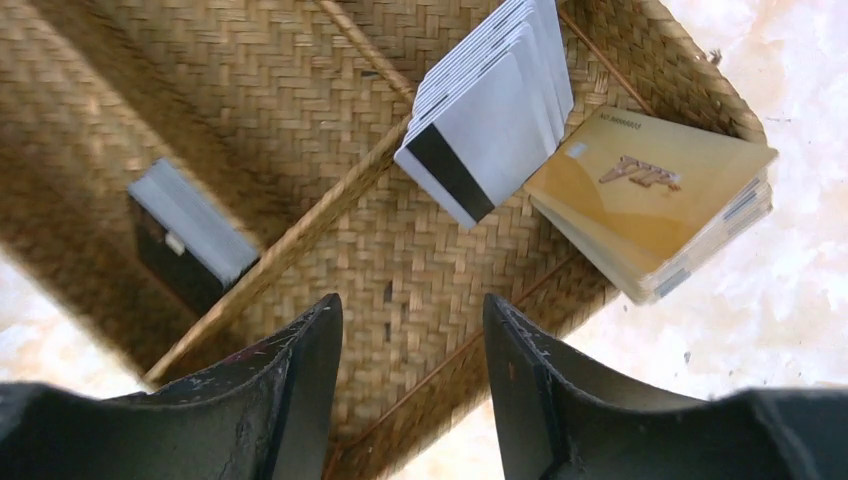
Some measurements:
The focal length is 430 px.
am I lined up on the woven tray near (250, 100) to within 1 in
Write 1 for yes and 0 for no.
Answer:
0
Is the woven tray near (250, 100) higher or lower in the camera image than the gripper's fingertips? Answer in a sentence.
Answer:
In the camera image, the woven tray near (250, 100) appears higher than the gripper's fingertips.
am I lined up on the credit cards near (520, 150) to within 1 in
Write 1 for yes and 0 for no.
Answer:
0
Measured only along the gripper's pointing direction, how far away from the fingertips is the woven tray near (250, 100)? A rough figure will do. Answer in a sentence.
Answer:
The remaining forward travel before the fingers are even with the woven tray near (250, 100) is 5 in.
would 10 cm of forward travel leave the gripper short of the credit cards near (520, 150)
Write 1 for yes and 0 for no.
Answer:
0
